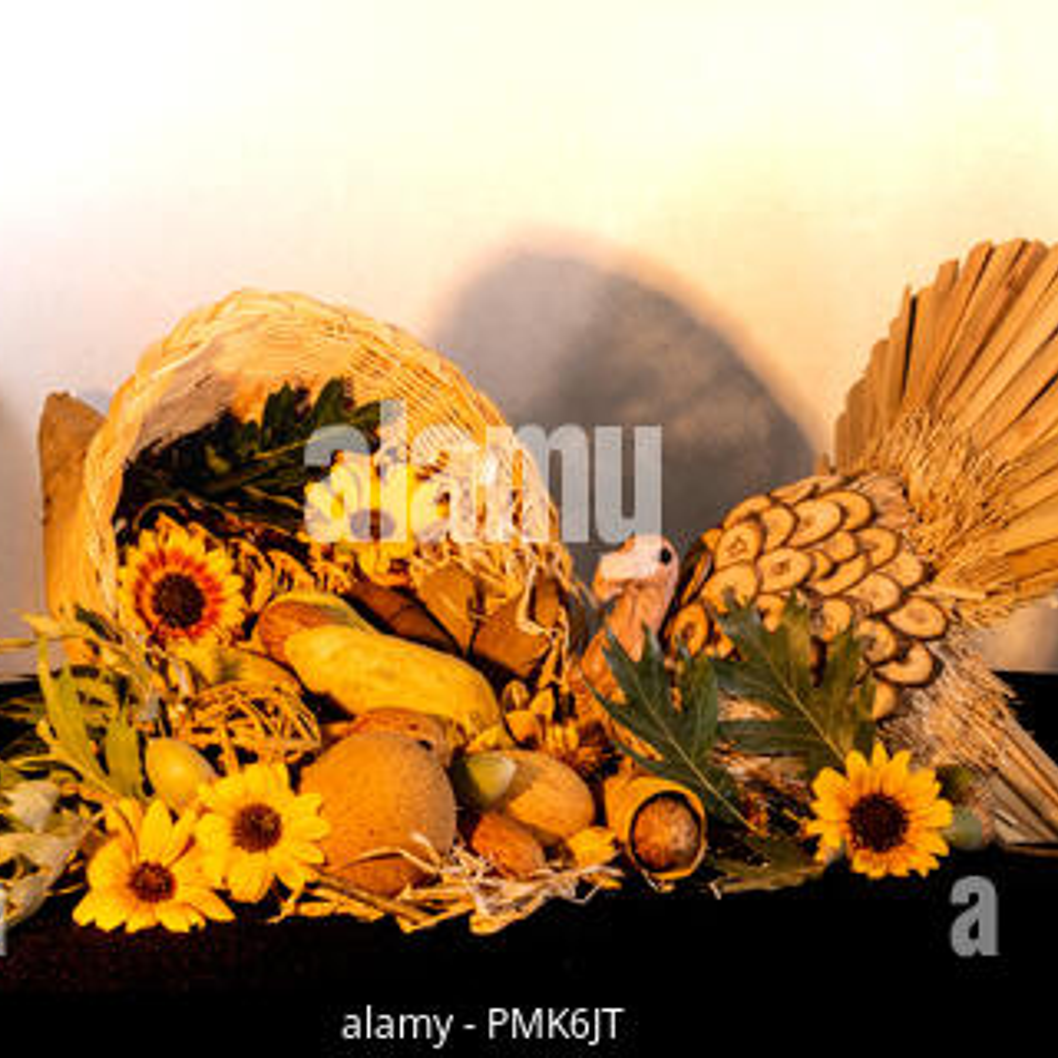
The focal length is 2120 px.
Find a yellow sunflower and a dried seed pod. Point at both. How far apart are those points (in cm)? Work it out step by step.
Yellow sunflower: pixel (150, 874), depth ≈ 78.5 cm
Dried seed pod: pixel (656, 824), depth ≈ 81.3 cm
Difference in the image plane ≈ 19.0 cm
Depth difference = 81.3 - 78.5 = 2.8 cm
Straight-line distance = √(difference in the image plane² + depth difference²) = √(19.0² + 2.8²) = 19.2 cm
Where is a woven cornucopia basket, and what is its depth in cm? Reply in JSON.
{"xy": [424, 431], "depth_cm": 100.4}
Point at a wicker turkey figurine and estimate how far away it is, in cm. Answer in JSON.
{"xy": [957, 507], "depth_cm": 88.3}
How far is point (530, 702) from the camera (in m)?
0.961
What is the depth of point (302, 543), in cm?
104.4
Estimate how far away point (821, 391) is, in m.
1.296
